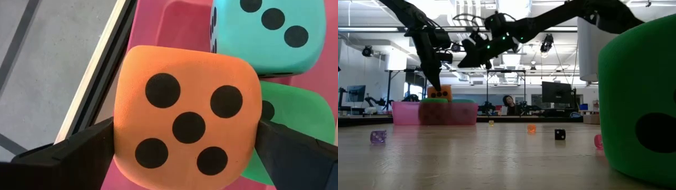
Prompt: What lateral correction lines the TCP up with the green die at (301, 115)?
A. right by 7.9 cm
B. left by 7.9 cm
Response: A

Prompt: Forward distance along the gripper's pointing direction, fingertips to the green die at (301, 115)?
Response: 1.2 cm

